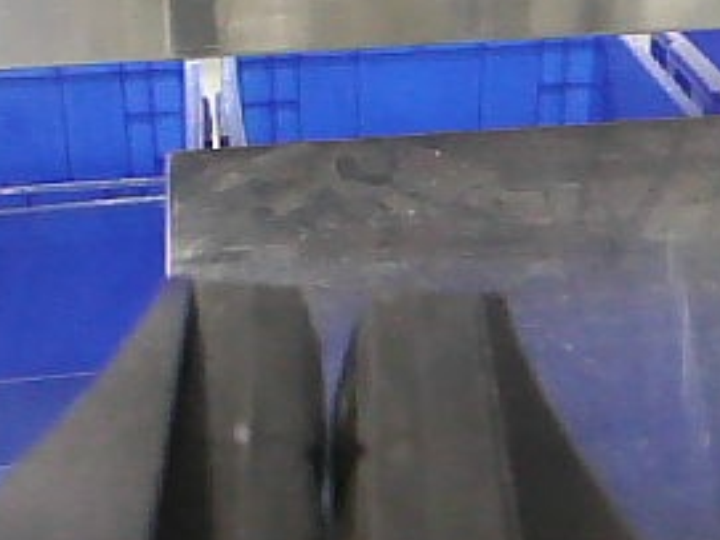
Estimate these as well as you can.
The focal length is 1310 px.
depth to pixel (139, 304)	113.9 cm
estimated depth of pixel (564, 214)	54.4 cm
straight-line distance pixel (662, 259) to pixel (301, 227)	14.3 cm
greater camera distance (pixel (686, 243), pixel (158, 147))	pixel (158, 147)
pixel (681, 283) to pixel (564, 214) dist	6.1 cm
